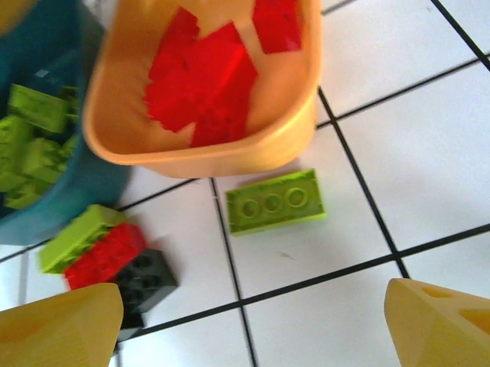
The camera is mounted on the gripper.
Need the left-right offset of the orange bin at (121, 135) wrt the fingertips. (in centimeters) left by 9.7
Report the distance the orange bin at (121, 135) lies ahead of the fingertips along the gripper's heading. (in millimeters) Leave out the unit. 155
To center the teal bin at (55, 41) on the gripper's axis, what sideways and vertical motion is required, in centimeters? left by 21.5 / up by 6.8
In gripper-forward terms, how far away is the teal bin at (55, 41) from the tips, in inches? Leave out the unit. 12.0
